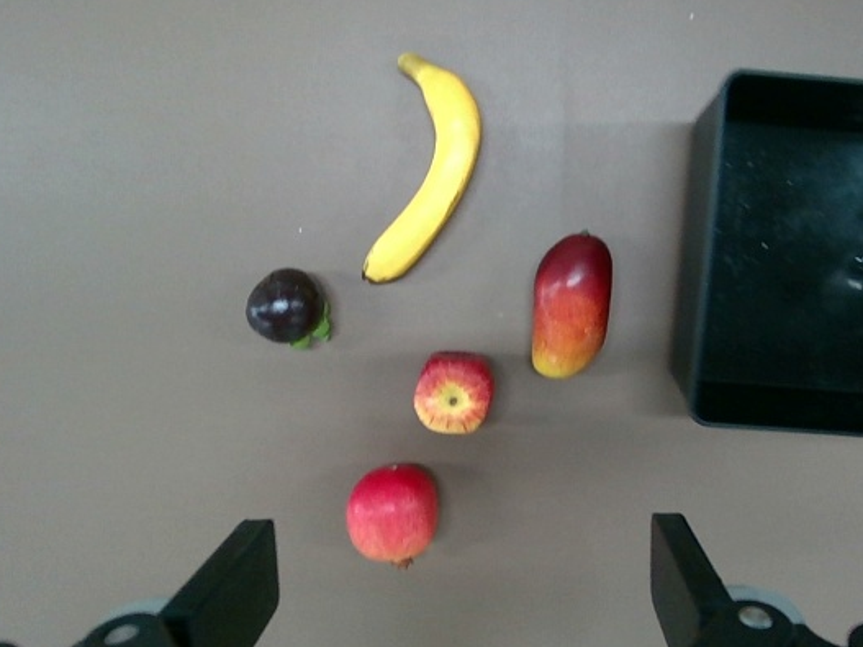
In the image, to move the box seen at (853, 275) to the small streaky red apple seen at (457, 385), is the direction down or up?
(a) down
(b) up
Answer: a
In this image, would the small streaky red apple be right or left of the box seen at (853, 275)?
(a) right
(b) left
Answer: b
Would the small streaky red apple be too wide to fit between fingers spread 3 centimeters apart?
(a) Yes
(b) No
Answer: a
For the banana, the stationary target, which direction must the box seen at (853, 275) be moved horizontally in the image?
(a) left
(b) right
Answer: a
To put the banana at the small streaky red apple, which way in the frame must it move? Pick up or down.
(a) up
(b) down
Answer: b
